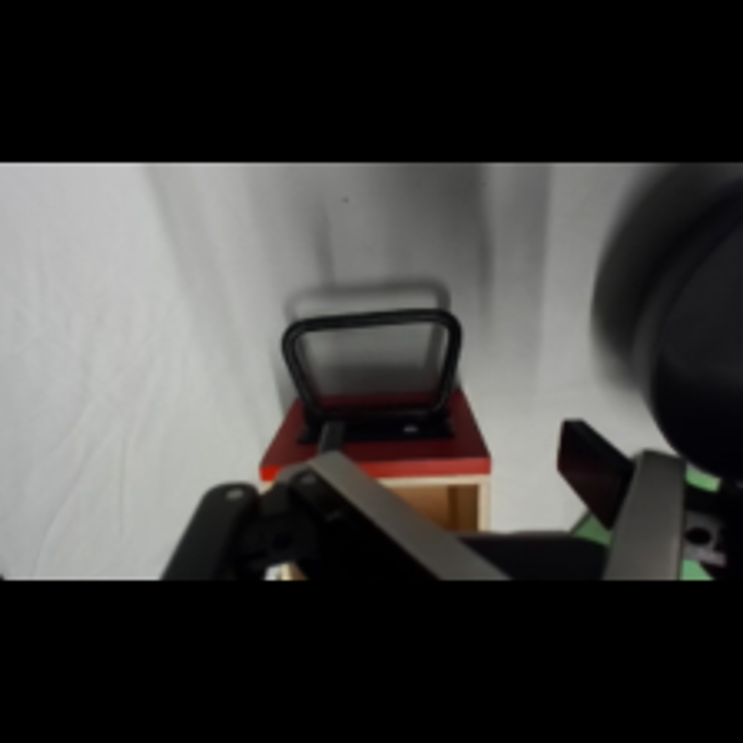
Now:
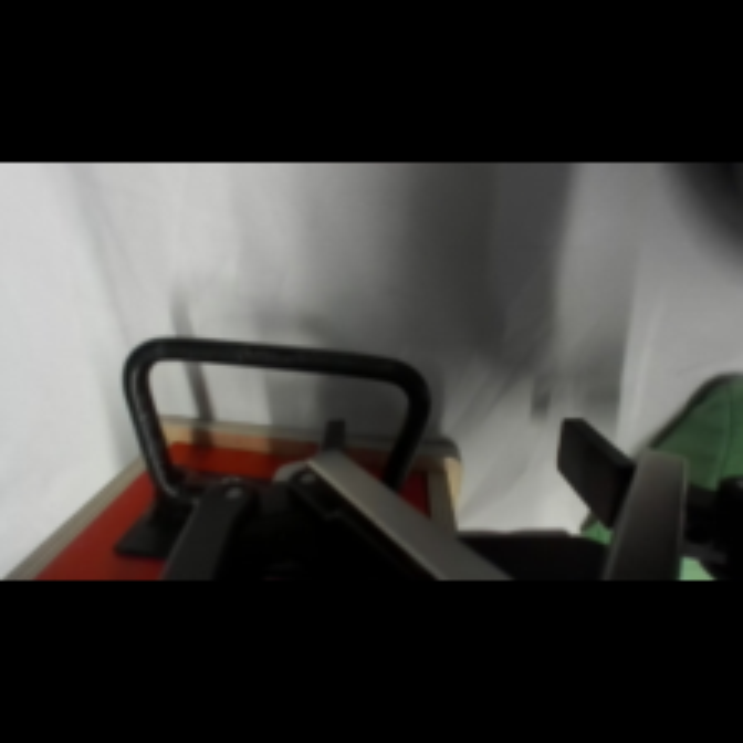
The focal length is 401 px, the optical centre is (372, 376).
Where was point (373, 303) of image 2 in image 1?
hidden
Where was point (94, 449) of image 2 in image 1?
hidden
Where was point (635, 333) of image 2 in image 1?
hidden
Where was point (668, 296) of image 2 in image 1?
[605, 413]
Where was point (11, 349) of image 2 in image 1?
[214, 454]
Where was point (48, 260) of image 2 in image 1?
[241, 408]
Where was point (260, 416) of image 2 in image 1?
hidden
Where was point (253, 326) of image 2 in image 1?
hidden
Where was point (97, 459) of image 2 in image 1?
hidden
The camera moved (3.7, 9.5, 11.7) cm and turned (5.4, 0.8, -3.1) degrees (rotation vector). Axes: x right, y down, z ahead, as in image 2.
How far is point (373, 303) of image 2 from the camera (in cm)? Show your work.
Match in image 1: hidden, so can't triangulate
Depth ≈ 17.1 cm
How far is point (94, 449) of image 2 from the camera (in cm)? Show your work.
Match in image 1: hidden, so can't triangulate
Depth ≈ 20.4 cm
